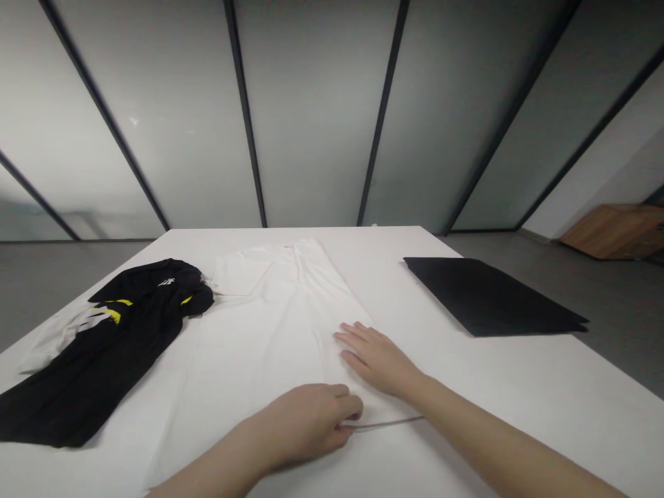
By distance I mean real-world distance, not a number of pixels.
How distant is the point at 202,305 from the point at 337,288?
0.361 metres

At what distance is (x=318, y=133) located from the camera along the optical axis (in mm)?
1714

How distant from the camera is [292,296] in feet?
1.903

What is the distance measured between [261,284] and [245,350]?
0.239 m

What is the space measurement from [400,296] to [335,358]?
28.5 cm

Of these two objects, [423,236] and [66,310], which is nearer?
[66,310]

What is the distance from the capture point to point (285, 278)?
2.138ft

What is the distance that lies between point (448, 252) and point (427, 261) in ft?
0.441

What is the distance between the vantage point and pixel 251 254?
2.499 ft

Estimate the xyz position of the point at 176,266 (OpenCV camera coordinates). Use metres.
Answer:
(-0.524, 0.080, 0.666)

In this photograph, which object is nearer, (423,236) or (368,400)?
(368,400)

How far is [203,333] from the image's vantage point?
1.478ft

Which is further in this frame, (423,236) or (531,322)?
(423,236)

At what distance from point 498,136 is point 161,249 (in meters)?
2.689

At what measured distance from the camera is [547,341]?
0.528 metres

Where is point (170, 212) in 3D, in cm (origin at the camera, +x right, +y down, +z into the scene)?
(-166.7, -50.5, 203.8)

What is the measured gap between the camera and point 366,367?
390 mm

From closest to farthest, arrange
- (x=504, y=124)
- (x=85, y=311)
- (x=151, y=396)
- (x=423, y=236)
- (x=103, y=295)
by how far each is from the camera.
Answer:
(x=151, y=396) → (x=85, y=311) → (x=103, y=295) → (x=423, y=236) → (x=504, y=124)

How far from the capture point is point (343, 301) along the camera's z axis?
58.0cm

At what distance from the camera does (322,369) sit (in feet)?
1.333

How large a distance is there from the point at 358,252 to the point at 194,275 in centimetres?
56.4

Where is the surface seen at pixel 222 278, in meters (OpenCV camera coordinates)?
(-0.342, 0.123, 0.633)

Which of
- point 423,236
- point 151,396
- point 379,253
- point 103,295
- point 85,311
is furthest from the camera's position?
point 423,236
